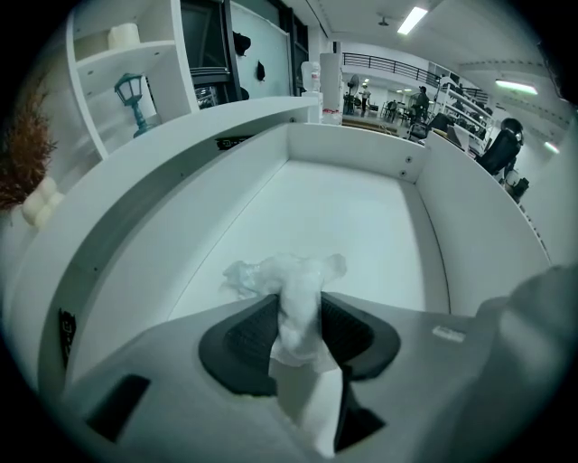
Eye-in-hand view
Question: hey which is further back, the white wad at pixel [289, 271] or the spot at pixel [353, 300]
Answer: The white wad at pixel [289, 271]

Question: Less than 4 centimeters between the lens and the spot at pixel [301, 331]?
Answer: No

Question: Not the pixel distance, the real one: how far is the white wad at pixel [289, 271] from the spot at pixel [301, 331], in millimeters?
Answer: 50 millimeters

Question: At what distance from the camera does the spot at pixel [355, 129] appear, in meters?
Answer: 0.21 meters

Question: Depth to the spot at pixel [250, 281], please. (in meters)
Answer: 0.12 meters

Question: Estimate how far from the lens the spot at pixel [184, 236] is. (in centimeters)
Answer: 11 centimeters

